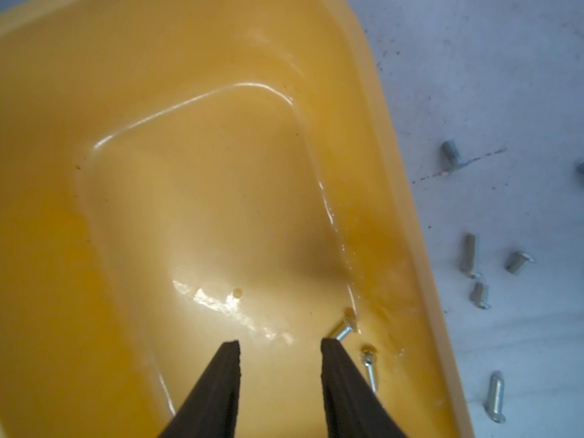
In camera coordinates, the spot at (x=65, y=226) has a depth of 12.3 cm.
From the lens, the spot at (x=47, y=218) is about 11.5 cm away.
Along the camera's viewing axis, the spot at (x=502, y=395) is 15.9 cm out.
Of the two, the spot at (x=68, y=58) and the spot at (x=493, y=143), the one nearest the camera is the spot at (x=68, y=58).
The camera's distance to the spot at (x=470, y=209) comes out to 14.9 cm.
